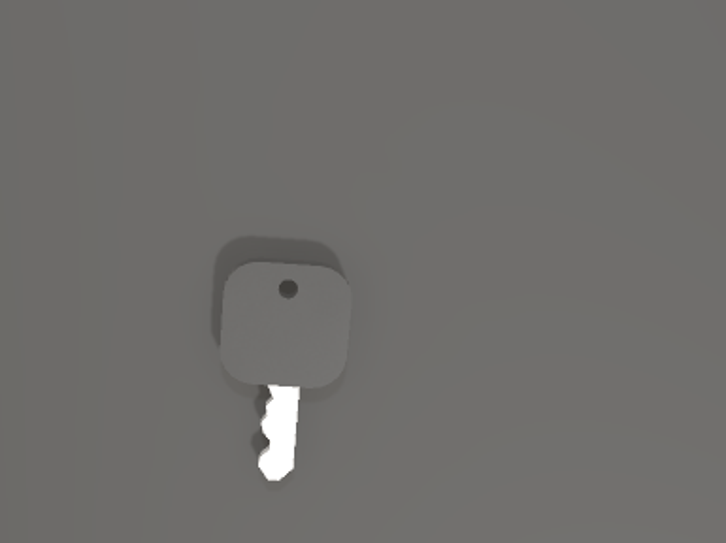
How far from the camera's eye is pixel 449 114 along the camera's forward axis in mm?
233

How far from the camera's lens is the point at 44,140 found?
228mm

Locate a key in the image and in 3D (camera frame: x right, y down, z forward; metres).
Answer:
(283,340), at (-0.016, 0.014, 0.238)

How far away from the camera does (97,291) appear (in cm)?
23.7

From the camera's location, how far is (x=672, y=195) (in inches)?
9.45

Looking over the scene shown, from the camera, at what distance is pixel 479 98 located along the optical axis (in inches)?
9.16

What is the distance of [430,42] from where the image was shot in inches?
9.03

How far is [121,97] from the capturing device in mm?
228

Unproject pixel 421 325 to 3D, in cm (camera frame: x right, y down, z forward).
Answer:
(1.2, 1.1, 24.3)

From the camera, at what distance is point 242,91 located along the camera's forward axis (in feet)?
0.751
